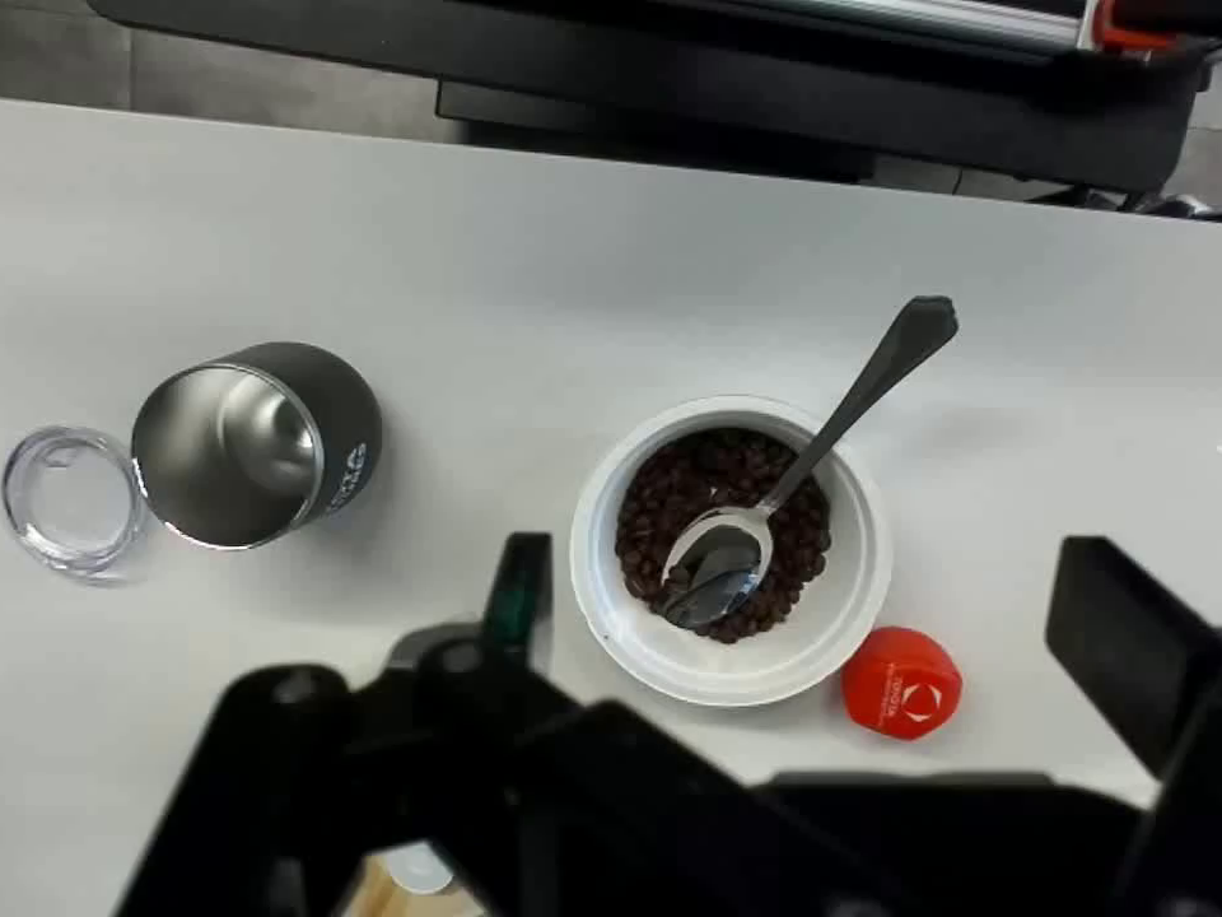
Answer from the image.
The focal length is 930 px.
With pixel x increasing to the right, is the lid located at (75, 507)'s x-coordinate minus the image centre's x positive or negative?
negative
To push the lid aside, should the gripper travel along the right or left part of the frame?
left
